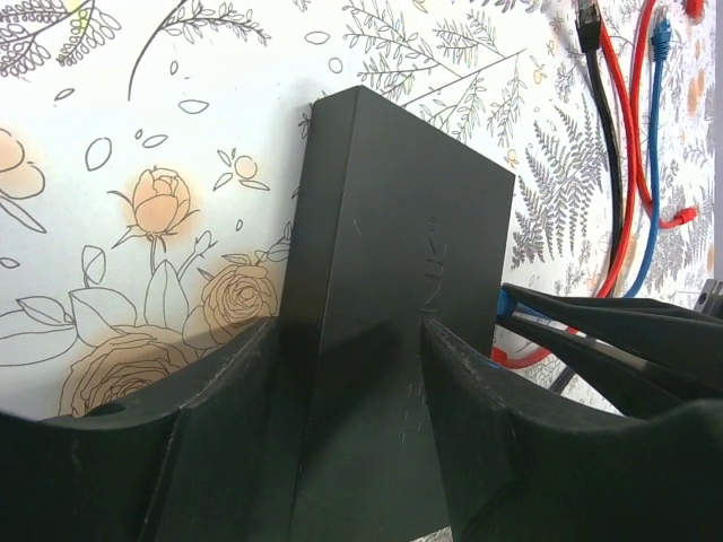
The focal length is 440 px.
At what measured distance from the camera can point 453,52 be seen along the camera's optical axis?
8.16 inches

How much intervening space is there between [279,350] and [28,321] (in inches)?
2.72

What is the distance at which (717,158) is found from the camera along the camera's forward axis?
0.585 m

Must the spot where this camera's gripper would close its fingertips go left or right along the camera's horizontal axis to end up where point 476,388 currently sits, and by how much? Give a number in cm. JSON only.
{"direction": "right", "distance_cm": 2.5}

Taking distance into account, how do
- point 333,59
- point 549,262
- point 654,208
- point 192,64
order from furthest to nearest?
point 654,208, point 549,262, point 333,59, point 192,64

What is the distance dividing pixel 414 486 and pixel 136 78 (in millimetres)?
165

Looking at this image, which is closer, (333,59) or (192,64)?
(192,64)

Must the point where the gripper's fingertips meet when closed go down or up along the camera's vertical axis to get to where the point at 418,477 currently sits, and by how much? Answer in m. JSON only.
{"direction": "down", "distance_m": 0.060}

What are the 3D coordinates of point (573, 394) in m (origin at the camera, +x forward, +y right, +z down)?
(0.328, 0.165, 0.089)

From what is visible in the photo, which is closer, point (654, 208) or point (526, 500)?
point (526, 500)

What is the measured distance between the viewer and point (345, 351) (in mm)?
140

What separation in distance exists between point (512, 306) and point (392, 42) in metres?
0.137

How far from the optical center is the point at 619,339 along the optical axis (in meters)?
0.180

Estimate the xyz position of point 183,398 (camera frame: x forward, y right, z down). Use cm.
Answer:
(8.1, -3.1, 2.2)

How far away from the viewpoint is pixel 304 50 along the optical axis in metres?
0.154

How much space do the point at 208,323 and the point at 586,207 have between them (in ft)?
0.945

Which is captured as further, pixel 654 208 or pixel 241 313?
pixel 654 208

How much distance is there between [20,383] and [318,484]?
0.086m

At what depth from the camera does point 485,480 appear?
0.078m

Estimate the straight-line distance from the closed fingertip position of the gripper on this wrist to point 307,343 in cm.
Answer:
1.8

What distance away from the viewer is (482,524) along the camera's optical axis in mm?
81

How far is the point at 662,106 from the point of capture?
419 mm

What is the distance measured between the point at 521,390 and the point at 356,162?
0.082 metres

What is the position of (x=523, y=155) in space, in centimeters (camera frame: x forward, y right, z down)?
(25.5, 9.9, -6.9)

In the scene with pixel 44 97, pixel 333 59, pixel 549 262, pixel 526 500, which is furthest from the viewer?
pixel 549 262

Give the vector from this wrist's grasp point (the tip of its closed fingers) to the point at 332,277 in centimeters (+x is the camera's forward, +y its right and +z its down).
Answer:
(-1.5, -0.5, -1.7)

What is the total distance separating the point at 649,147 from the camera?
1.298ft
